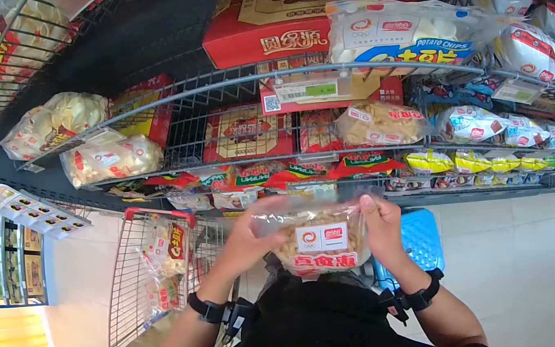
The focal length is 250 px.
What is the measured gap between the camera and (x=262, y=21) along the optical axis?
36.7 centimetres

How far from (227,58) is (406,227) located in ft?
2.848

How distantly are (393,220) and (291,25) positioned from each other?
0.343 metres

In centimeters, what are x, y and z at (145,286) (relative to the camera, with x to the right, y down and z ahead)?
(-61.9, 49.7, 95.1)

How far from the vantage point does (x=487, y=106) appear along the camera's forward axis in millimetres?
584

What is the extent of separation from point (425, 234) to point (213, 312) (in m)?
0.857

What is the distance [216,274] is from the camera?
1.170 ft

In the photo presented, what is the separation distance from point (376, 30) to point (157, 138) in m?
0.760

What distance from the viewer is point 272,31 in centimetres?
36.7

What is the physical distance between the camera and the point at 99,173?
2.311 ft

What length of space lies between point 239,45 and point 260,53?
0.135 feet

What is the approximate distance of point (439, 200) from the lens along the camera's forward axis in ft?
3.588

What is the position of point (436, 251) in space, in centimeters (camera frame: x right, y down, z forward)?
(64.3, 30.6, 83.2)

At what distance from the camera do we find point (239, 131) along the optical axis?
42.23 inches

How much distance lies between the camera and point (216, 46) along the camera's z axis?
1.283 ft

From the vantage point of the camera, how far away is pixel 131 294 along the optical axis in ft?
2.983

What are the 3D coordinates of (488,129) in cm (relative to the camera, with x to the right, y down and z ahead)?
(48.4, -11.8, 42.2)

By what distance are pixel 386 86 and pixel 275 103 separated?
30.1 centimetres
